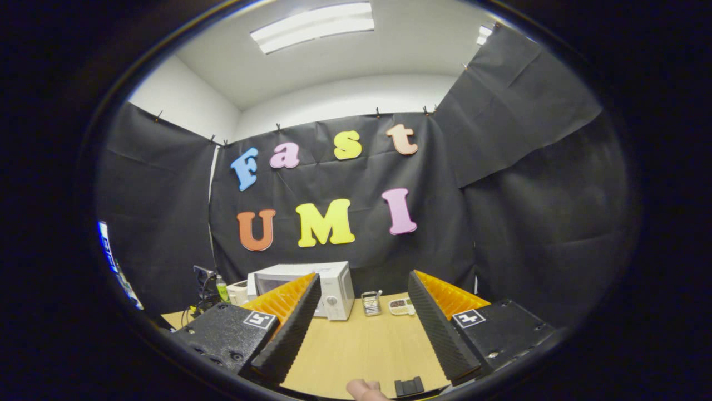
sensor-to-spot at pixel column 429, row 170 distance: 1077 mm
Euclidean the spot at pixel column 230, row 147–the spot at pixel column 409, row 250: 1637 mm
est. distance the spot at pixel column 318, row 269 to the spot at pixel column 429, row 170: 933 mm
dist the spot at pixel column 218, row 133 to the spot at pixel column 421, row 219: 2362 mm
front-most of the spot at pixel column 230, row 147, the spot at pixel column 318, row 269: the spot at pixel column 318, row 269
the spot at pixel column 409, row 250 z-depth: 975 mm
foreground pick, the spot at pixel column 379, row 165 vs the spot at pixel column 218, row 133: the spot at pixel column 379, row 165
